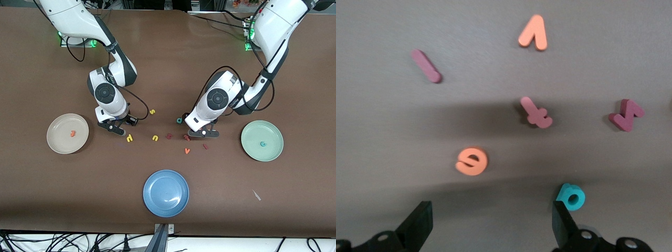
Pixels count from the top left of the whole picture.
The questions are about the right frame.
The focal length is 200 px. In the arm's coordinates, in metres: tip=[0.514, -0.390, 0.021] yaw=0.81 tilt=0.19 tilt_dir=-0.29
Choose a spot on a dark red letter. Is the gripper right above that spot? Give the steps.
Dark red letter: pixel (626, 114)
Going straight down, the gripper lands at: (492, 187)
Offset right in the image ≈ 0.121 m
Offset up in the image ≈ 0.067 m
Image right, in the arm's axes = (cos(yaw), sin(yaw)) = (cos(0.81), sin(0.81)) = (0.689, 0.724)
Image up, in the arm's axes = (-sin(yaw), cos(yaw)) = (-0.724, 0.689)
Move = offset right × image right + offset up × image up = 0.121 × (0.689, 0.724) + 0.067 × (-0.724, 0.689) = (0.035, 0.134) m
Target = tip + move = (0.514, -0.390) + (0.035, 0.134) = (0.549, -0.256) m
Distance to move = √(0.035² + 0.134²) = 0.138 m
Lined up (within 0.02 m)? 0.138 ≥ 0.02, so no
